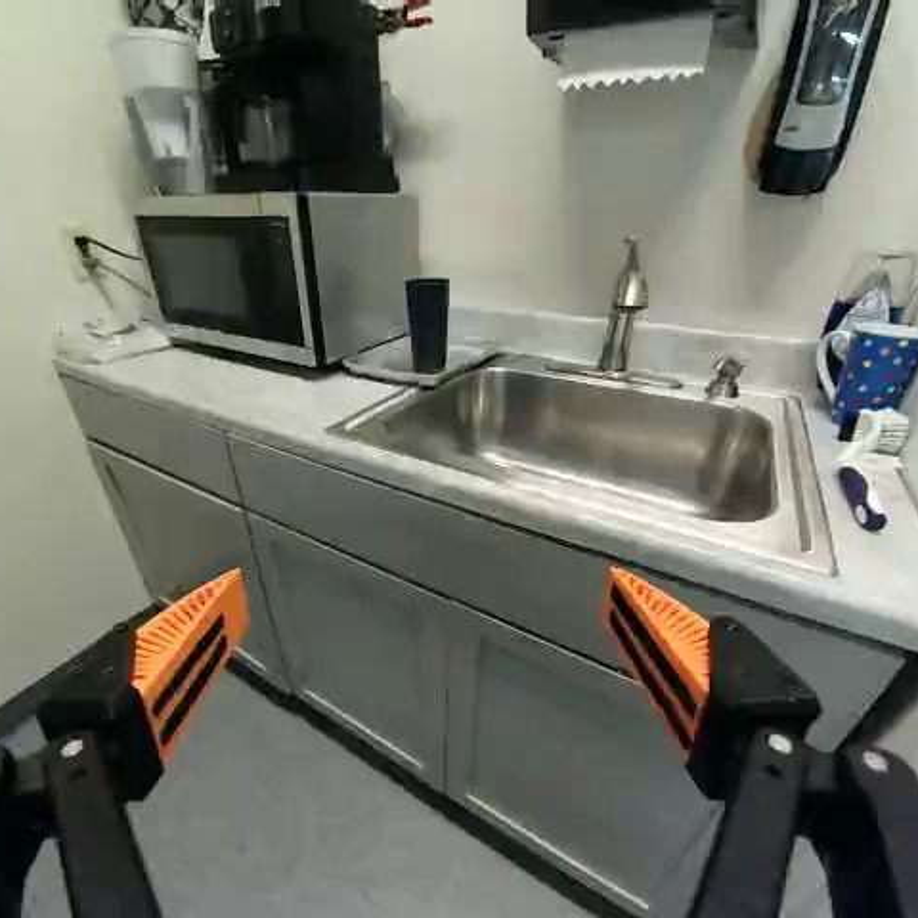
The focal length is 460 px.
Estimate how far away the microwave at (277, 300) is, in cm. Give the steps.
Real size ≈ 29.0 cm
Opposite edges: (277, 194), (277, 358)
Apparent size = 358 - 194 = 164 px
Distance from the camera = focal length * real size / apparent size = 460 * 29.0 / 164 = 81.3 cm
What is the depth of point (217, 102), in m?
0.878
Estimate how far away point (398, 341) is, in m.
1.082
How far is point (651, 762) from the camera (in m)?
0.619
